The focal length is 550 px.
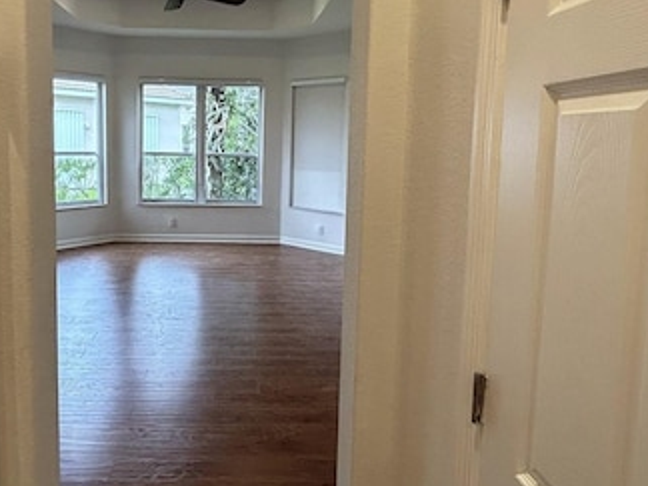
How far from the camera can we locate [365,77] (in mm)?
1433

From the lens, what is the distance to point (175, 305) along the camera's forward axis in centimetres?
484

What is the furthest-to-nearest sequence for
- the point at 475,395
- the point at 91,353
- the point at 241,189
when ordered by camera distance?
the point at 241,189 > the point at 91,353 > the point at 475,395

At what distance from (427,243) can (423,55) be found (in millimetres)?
449

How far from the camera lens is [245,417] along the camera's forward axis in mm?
3036

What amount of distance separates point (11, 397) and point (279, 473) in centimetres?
150

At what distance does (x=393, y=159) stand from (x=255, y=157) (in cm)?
636

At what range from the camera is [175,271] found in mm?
6024

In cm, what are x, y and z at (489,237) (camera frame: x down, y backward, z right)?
(-2, -106, 29)

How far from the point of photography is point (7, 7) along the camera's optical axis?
1.19m

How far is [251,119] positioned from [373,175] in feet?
20.8

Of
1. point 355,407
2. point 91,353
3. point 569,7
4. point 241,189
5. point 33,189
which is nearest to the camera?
point 569,7

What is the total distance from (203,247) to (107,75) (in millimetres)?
2676

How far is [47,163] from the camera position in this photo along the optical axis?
1436 mm

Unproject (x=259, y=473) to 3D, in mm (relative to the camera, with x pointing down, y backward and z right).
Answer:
(1030, -2579, -319)

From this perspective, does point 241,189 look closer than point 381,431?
No

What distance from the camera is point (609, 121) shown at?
75cm

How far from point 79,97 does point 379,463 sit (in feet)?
21.5

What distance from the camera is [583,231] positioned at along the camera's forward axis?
32.1 inches

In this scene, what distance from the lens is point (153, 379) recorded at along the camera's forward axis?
337cm

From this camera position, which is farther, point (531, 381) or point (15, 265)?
point (15, 265)

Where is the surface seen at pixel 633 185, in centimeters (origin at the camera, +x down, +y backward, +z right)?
(-8, -72, 37)

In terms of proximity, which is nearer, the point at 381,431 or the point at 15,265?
the point at 15,265
